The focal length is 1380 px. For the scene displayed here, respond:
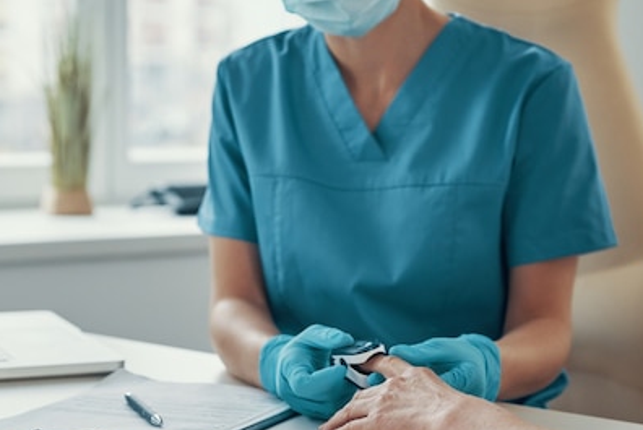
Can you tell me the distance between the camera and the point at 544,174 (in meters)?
1.63

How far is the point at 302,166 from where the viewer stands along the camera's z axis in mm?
1720

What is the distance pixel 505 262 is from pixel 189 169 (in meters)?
1.33

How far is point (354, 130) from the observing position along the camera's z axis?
67.2 inches

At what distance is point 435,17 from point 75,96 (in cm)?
98

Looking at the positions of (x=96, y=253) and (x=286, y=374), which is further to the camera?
(x=96, y=253)

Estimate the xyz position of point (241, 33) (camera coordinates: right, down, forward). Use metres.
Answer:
(-0.17, -0.39, 2.99)

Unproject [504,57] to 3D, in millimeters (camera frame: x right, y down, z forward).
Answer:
(227, -196, 1712)

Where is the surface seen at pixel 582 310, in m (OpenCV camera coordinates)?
(0.36, 0.13, 1.90)

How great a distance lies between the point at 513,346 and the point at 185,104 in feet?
5.03

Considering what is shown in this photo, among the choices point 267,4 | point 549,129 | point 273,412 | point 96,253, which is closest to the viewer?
point 273,412

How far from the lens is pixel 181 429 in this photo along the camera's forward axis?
1237 millimetres

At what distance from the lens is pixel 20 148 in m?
2.76

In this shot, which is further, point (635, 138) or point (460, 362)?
point (635, 138)

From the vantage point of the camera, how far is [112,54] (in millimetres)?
2770

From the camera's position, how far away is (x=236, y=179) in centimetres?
179

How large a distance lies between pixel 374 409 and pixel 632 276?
786 millimetres

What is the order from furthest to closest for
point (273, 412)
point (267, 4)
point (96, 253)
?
point (267, 4)
point (96, 253)
point (273, 412)

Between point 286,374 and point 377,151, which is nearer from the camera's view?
point 286,374

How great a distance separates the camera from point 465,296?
1662 millimetres

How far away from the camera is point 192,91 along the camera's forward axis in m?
2.95

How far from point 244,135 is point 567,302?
0.47 metres

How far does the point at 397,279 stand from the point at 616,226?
0.42m
